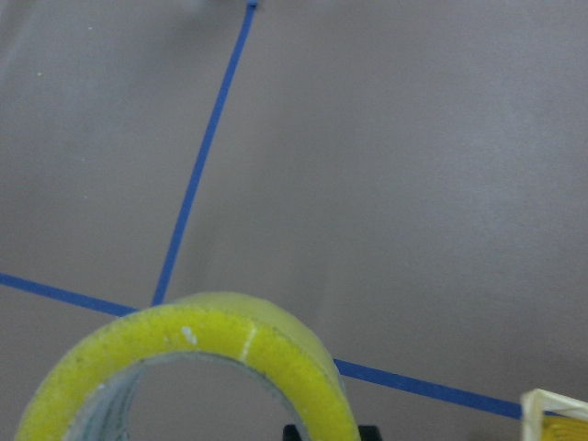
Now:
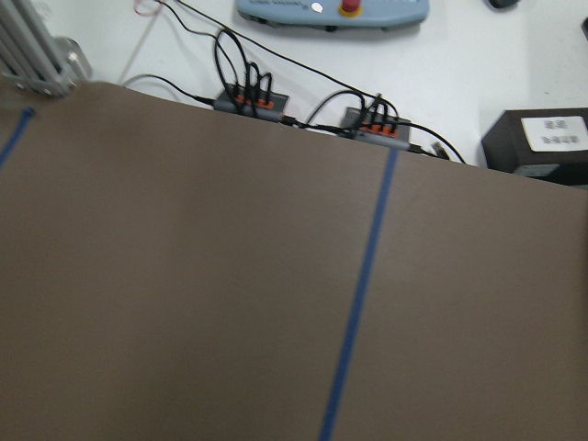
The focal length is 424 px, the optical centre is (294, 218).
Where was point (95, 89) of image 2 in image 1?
out of view
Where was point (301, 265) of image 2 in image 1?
out of view
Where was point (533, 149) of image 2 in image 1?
out of view
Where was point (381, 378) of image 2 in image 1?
out of view
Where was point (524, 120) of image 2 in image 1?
out of view
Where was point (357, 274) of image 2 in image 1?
out of view
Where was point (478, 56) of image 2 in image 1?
out of view
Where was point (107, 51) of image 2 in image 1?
out of view
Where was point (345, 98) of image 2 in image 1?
out of view
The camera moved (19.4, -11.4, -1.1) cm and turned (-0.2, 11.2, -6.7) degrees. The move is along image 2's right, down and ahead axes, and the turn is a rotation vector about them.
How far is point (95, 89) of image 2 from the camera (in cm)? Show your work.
Match in image 1: out of view, so can't triangulate
Estimated depth ~ 50.1 cm
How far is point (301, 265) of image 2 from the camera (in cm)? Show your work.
Match in image 1: out of view, so can't triangulate
Estimated depth ~ 41.7 cm
